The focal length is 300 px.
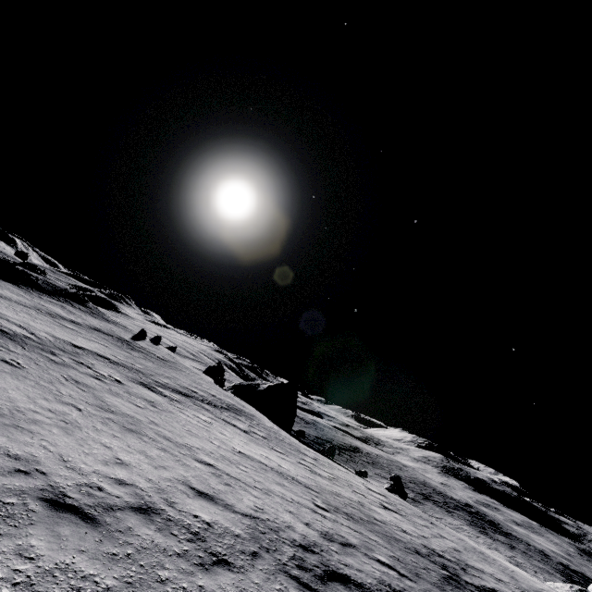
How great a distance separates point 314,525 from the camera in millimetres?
11172

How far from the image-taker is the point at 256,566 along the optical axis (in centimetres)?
716

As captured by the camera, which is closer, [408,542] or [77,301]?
[408,542]

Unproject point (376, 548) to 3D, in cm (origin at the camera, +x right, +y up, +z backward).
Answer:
(323, -1017, -1195)

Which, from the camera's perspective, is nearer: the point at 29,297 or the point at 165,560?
the point at 165,560

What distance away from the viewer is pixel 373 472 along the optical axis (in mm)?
65625

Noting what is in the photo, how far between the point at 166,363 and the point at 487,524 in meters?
74.7

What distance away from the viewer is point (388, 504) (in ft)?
65.7

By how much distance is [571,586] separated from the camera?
3097 centimetres

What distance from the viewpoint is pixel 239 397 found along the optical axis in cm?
4459

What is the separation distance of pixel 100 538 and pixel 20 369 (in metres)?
9.83

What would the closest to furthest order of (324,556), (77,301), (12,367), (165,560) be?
(165,560)
(324,556)
(12,367)
(77,301)

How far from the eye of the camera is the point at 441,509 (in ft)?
194

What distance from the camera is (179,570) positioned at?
5883 mm

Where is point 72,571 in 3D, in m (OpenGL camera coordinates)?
(-3.60, -4.44, -4.77)

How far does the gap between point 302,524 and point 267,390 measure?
35240 millimetres

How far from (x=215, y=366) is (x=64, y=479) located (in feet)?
218

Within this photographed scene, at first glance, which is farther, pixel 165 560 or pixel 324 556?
pixel 324 556

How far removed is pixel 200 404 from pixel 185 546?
16.8 meters

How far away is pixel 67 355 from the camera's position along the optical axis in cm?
1756

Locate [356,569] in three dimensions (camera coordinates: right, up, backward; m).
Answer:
(1.94, -8.75, -9.48)

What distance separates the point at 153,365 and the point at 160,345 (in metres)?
23.8

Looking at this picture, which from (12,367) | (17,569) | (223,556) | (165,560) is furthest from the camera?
(12,367)
